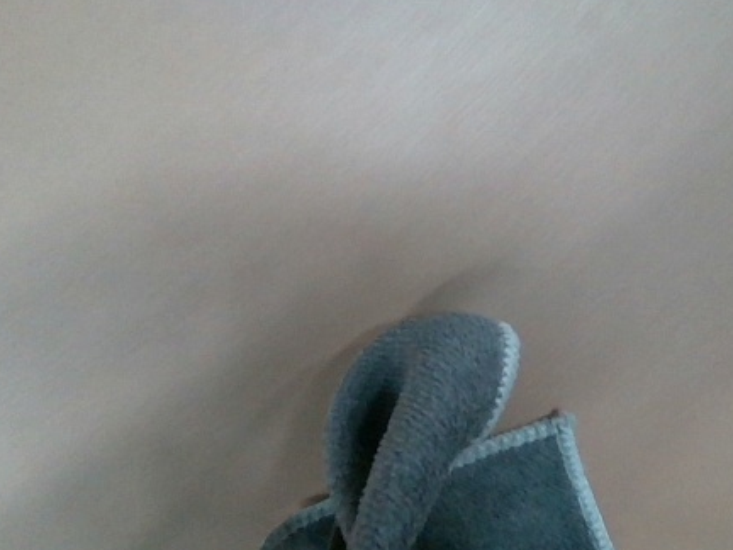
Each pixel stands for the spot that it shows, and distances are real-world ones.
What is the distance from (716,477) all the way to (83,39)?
0.218 metres

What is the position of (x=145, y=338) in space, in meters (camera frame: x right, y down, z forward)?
(-0.061, 0.018, 0.187)

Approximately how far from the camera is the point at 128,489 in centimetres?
19.4

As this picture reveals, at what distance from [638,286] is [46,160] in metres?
0.165

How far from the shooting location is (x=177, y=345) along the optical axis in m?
0.187

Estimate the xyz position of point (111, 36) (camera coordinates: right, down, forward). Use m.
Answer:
(-0.064, -0.060, 0.174)

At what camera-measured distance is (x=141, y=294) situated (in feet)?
0.606

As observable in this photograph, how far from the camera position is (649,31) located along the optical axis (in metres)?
0.172

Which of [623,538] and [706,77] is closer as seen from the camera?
[706,77]

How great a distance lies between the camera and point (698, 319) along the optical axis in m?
0.184

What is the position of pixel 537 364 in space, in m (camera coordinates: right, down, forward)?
(0.050, 0.026, 0.187)

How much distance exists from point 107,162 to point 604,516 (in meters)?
0.176

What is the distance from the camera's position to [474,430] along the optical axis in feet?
0.486

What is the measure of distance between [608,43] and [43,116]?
5.86 inches

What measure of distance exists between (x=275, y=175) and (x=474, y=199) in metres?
0.054

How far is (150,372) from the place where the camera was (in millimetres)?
188

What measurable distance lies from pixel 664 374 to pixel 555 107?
0.276ft

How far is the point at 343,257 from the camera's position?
182mm

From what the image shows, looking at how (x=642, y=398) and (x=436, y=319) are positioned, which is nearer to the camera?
(x=436, y=319)

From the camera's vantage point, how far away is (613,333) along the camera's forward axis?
7.29 inches
